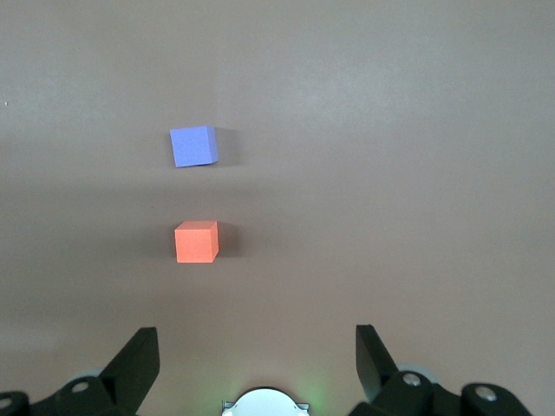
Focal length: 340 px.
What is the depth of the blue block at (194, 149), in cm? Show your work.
Real span ~ 5.9 cm
Edges: (192, 128), (196, 165)
Span in the image = sqrt((196 - 192)**2 + (165 - 128)**2) = 37 px
Distance = focal length * real span / span in the image = 340 * 5.9 / 37 = 54.2 cm
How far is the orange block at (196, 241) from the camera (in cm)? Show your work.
Real span ~ 7.3 cm
Edges: (196, 221), (196, 262)
Span in the image = 262 - 221 = 41 px
Distance = focal length * real span / span in the image = 340 * 7.3 / 41 = 60.5 cm
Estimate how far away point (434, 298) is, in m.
0.663
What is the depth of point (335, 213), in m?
0.624
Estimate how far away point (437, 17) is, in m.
0.544
